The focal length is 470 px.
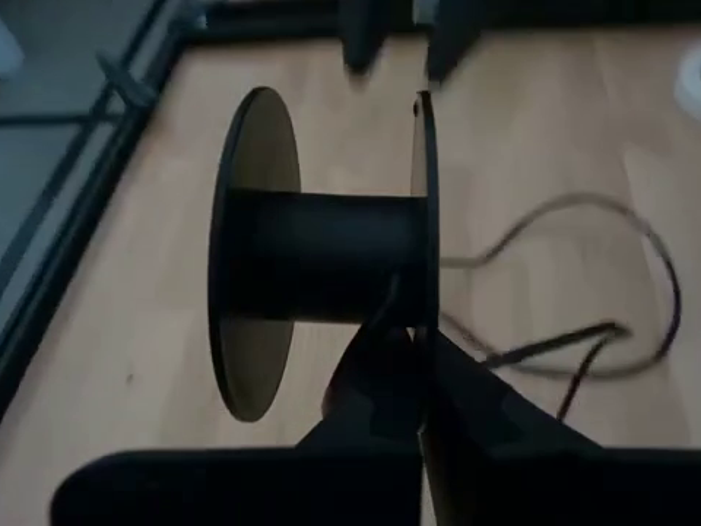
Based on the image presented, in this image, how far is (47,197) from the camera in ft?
5.302

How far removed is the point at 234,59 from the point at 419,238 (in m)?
0.533

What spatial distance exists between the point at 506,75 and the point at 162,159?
1.182 feet

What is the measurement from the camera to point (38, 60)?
207.5cm

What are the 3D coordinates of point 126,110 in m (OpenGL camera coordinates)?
(-0.233, 0.159, -0.502)

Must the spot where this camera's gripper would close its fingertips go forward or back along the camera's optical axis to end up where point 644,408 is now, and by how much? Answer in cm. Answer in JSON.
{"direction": "forward", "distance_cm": 18.9}

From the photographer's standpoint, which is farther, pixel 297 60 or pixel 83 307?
pixel 297 60

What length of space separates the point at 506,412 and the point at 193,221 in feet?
1.344

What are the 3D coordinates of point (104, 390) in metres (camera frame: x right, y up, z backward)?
(-0.187, -0.097, -0.365)

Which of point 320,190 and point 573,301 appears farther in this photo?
point 320,190

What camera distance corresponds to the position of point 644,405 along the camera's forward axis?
0.981 feet

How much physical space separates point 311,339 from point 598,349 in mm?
206

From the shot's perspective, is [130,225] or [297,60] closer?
[130,225]

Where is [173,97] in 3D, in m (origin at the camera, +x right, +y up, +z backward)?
(-0.198, 0.186, -0.538)

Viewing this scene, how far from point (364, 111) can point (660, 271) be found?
0.304 meters

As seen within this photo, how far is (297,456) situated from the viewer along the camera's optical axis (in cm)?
3.5

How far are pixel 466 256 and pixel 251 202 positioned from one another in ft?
0.942

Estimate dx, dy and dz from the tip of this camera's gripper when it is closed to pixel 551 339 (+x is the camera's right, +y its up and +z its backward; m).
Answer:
(0.128, -0.035, -0.220)

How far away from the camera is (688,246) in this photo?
1.129 ft

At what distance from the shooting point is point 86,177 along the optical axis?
0.454 metres

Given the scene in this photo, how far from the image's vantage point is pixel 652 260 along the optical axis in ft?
1.126

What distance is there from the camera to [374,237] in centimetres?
10.7

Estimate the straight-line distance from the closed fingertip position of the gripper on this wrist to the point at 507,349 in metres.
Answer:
0.246

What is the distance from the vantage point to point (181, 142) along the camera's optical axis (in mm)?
495

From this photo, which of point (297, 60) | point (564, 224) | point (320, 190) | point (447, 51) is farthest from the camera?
point (297, 60)

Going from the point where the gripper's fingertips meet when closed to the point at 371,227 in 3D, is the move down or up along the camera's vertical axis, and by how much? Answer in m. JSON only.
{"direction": "up", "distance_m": 0.028}

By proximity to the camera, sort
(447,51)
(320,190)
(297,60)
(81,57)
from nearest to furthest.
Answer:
1. (447,51)
2. (320,190)
3. (297,60)
4. (81,57)
